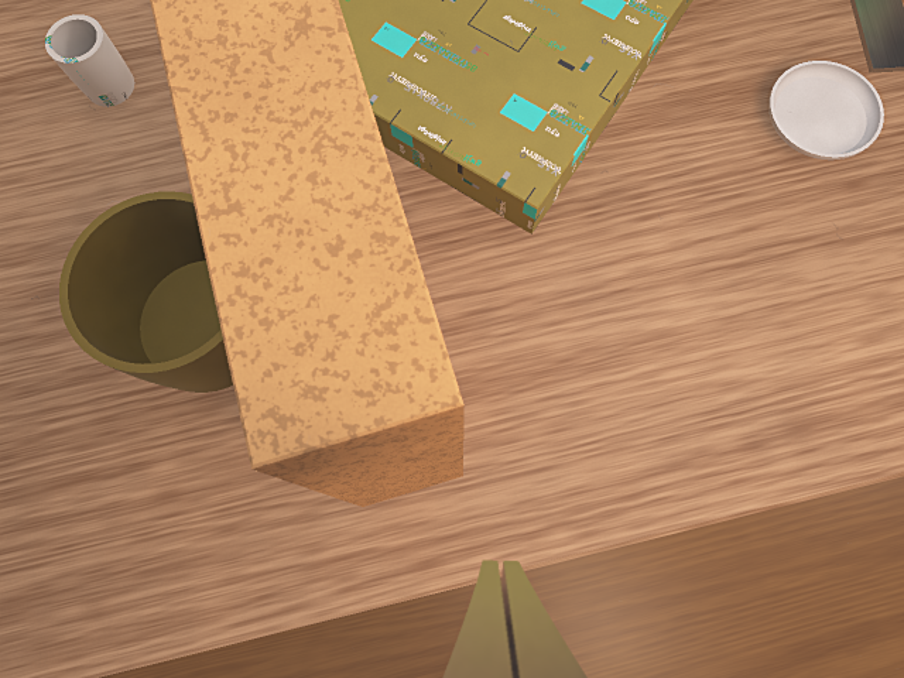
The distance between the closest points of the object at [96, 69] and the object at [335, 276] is 14.0 centimetres.
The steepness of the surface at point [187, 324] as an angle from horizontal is 0 deg.
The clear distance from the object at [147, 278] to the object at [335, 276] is 1.2 centimetres.
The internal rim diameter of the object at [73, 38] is 2.5 centimetres.
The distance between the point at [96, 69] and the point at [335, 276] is 29.7 centimetres.
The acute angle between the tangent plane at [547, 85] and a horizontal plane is 0 deg.
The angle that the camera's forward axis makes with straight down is 16 deg.
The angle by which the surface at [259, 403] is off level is 0 deg.
